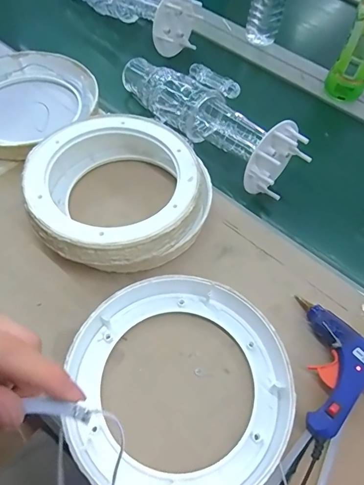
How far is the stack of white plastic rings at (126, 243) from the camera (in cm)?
46.6
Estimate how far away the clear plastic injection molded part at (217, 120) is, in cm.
55.3
